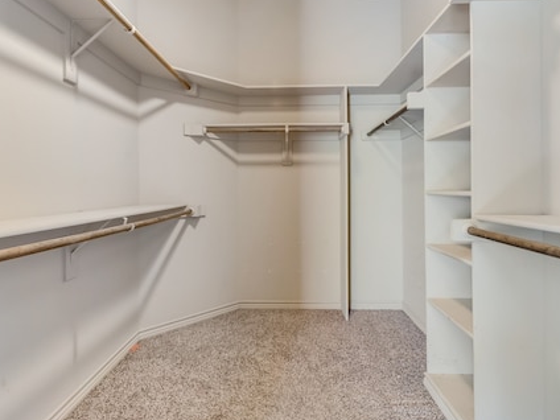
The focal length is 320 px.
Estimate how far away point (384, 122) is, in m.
2.32
